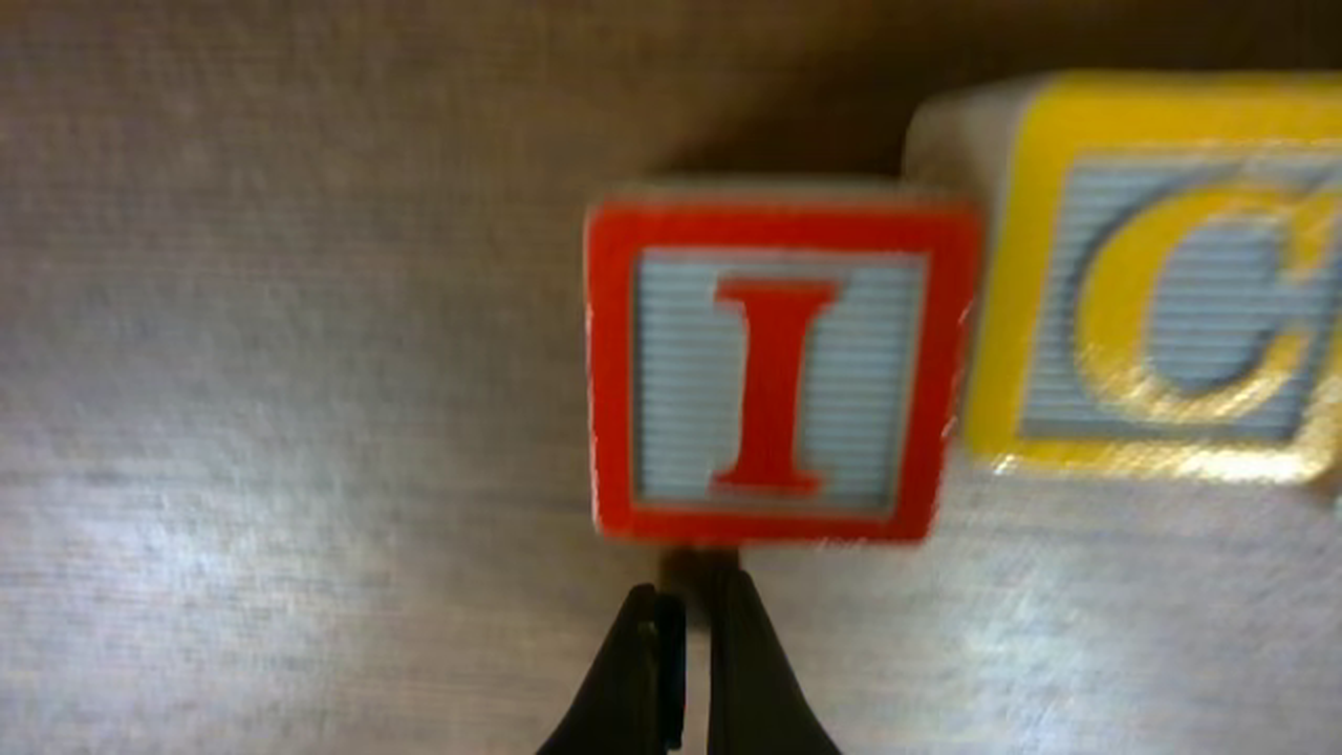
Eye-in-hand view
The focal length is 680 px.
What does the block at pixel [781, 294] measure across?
0.031 meters.

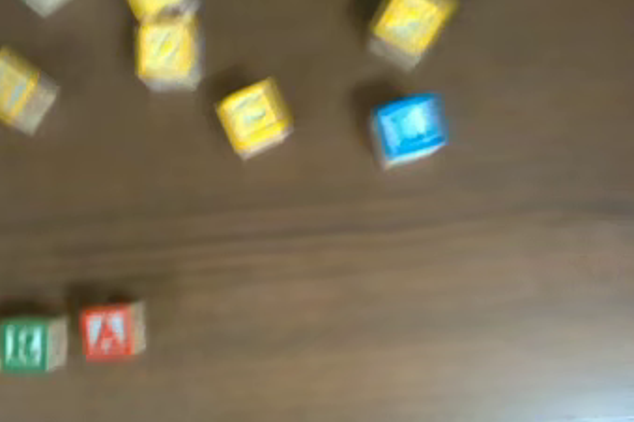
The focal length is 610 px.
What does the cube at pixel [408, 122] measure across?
0.040 meters.

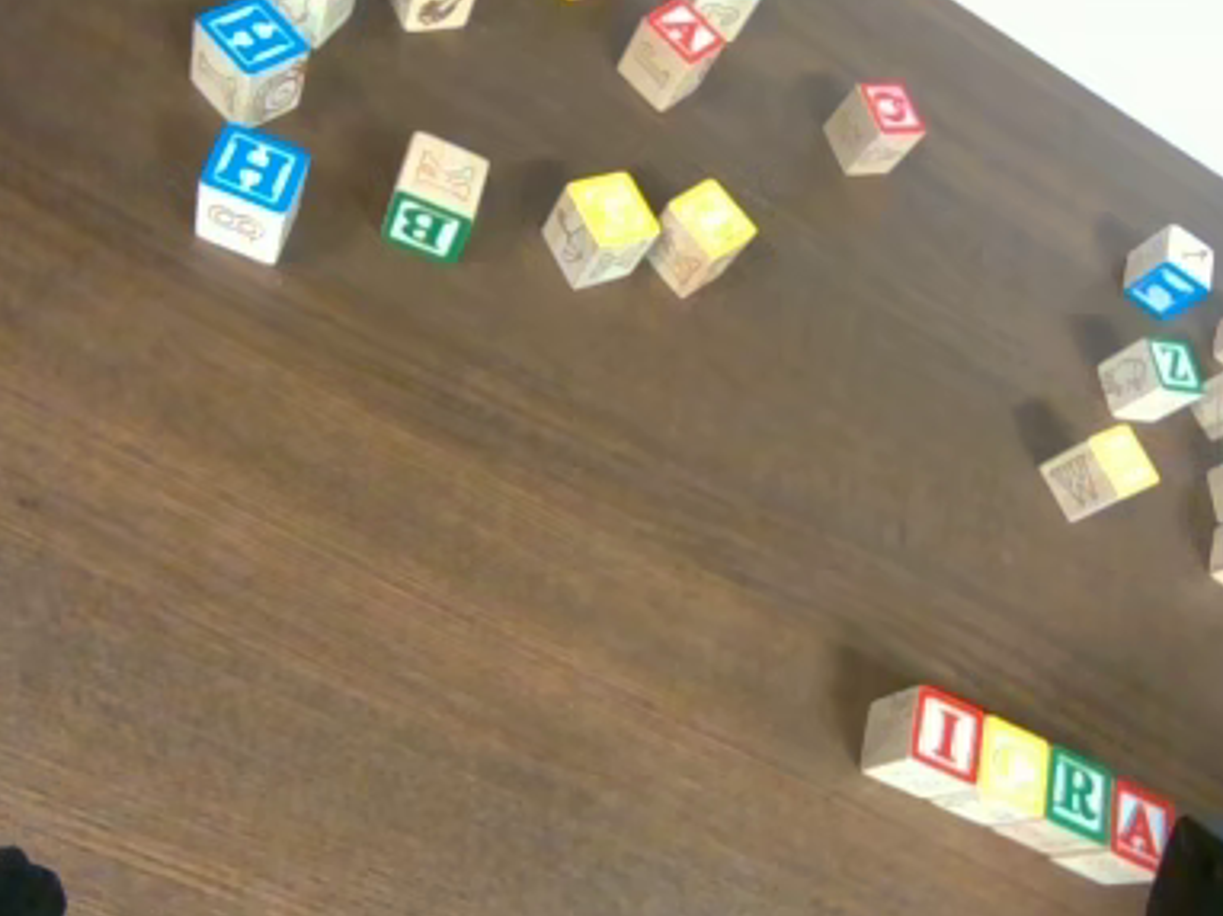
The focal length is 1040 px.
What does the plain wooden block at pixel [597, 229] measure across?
0.041 meters.

